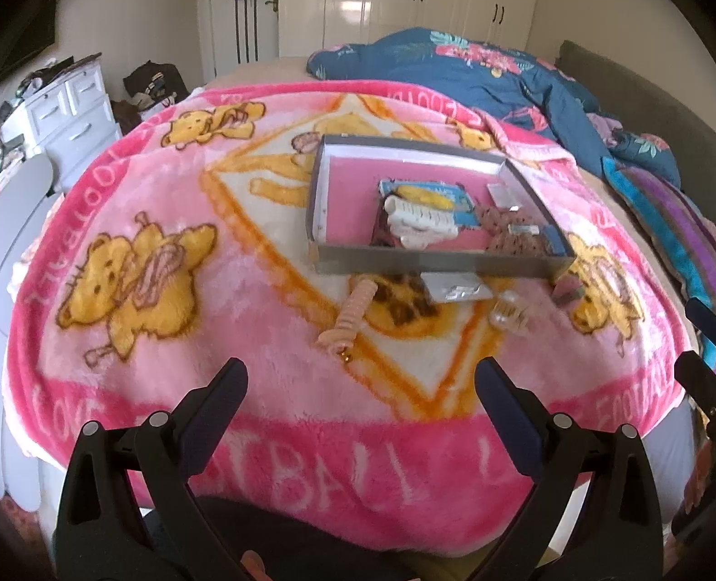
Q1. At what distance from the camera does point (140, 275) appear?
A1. 22.8 centimeters

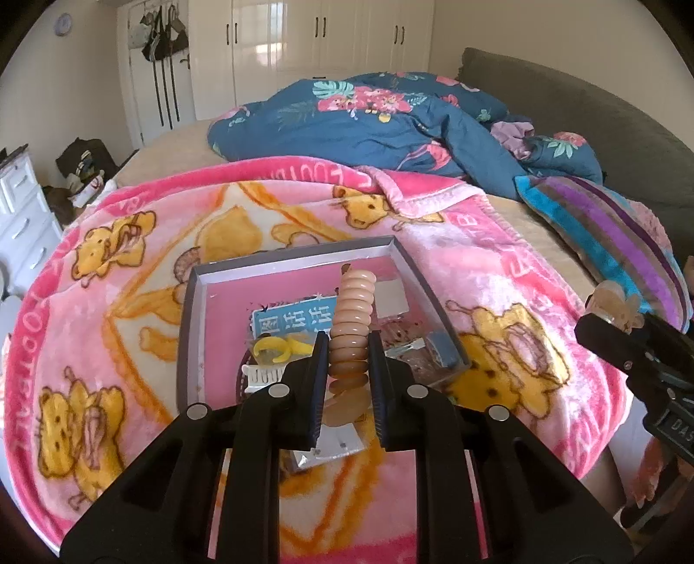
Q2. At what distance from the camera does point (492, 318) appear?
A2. 33.8 centimeters

